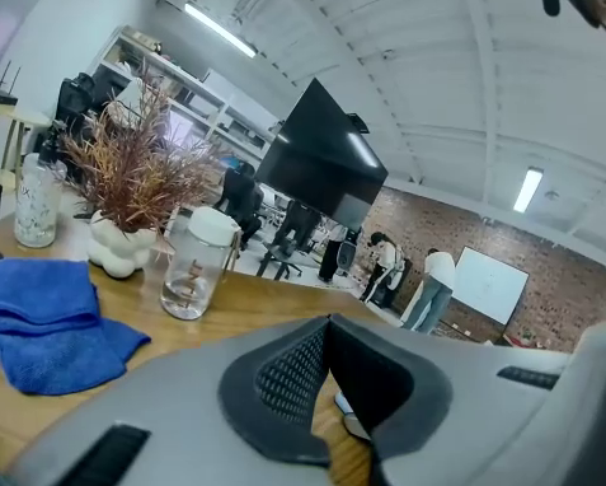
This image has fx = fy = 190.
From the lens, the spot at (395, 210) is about twelve feet away.
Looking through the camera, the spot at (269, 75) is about eight feet away.
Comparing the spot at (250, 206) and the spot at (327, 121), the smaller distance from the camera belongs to the spot at (327, 121).
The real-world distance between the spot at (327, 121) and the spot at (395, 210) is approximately ten feet.
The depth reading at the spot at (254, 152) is ten feet.
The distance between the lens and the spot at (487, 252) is eight feet.
